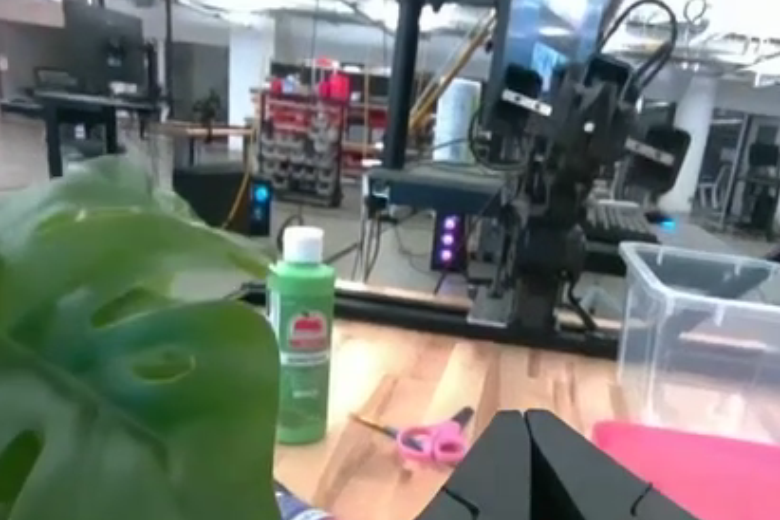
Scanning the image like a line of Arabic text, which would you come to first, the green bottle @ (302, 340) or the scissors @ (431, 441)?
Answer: the scissors
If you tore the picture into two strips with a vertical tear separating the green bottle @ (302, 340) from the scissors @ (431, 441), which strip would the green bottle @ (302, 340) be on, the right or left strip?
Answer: left
